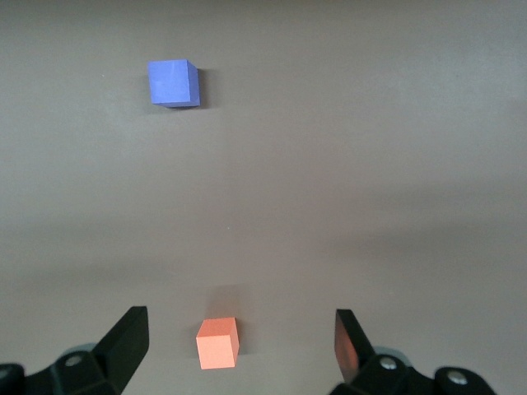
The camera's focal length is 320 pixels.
Q: Current distance from fingertips to the small matte sky-blue cube?
A: 40.2 centimetres.
Q: For the orange block, what's the left/right correction for the gripper?
A: Left by 7.0 centimetres.
Q: how far is the orange block off the gripper line vertically in the hand cam
A: Down by 22.7 centimetres.
Q: How far in front of the end effector tip, along its axis, is the orange block?
A: 36.2 centimetres.
